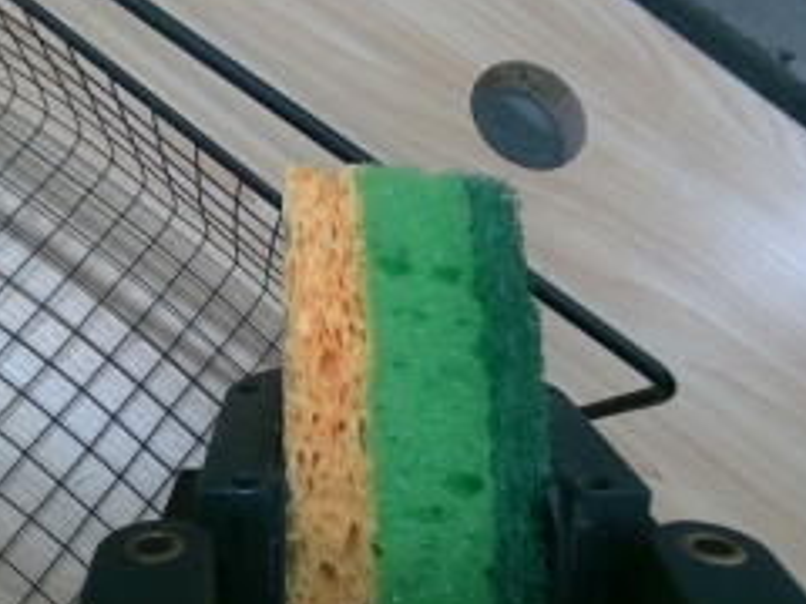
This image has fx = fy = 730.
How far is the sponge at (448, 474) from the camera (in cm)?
7.8
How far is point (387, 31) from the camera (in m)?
0.28
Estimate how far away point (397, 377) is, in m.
0.08
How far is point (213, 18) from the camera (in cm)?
27.0
